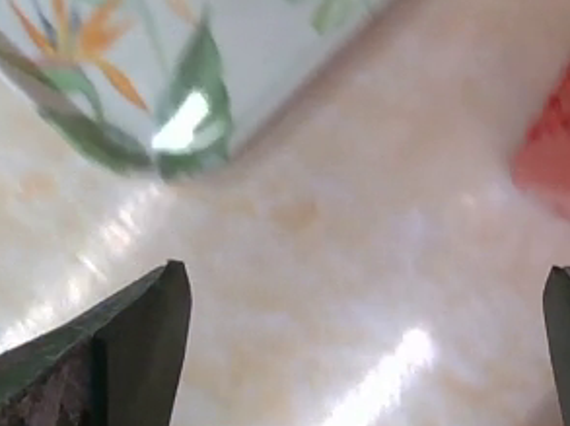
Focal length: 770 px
Find the real distance, not the image one, between the surface at (481, 127) and the surface at (76, 158).
Answer: about 17.8cm
What's the distance to the surface at (481, 127) from the camera position?
Answer: about 33.7cm
Of the two, the surface at (335, 417) and the surface at (563, 312), which is closest to the camera?
Answer: the surface at (563, 312)
The surface at (366, 20) — depth?
Answer: about 33.1cm
Estimate how far from the lens the surface at (467, 425) is.
Answer: about 34.2cm
Estimate the distance between the camera and the surface at (76, 158).
Answer: about 34.2cm
what depth is the surface at (261, 201) at
Answer: about 34.0cm
